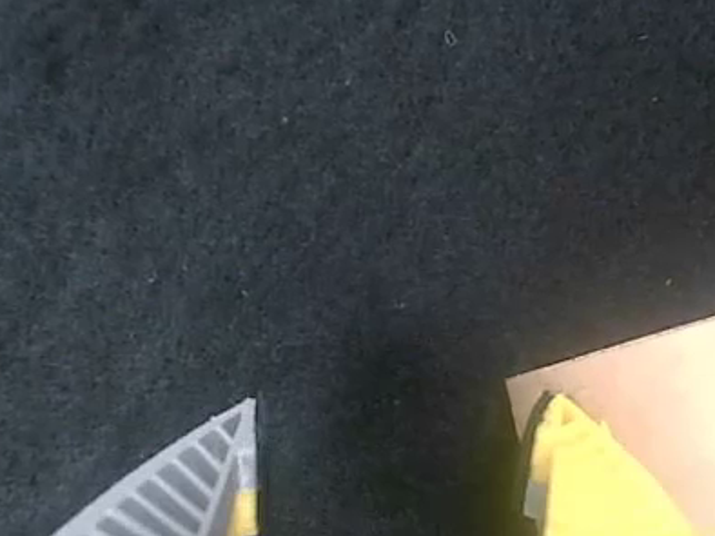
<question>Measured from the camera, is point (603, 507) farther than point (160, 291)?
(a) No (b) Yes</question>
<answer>a</answer>
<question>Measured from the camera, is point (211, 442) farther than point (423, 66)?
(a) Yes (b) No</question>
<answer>b</answer>
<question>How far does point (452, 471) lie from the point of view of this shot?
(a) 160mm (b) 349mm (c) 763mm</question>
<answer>a</answer>
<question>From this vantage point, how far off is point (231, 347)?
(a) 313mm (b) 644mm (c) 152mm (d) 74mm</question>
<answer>c</answer>
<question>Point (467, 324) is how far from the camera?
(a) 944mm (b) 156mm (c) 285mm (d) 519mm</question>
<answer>b</answer>
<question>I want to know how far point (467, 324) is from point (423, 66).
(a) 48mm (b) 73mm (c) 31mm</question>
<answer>a</answer>
